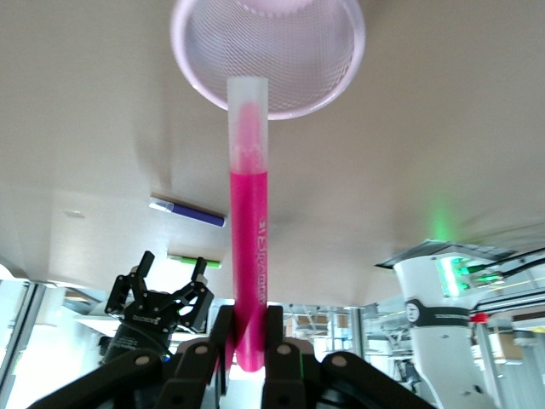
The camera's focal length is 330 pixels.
Please report the distance between the lens and the point at 366,196. -> around 47.5 centimetres
closer one? the point at 264,302 / the point at 356,108 -> the point at 264,302
Where in the image can you see the magenta-pink pen? It may not be in the frame, in which case answer "None". -> 249,247
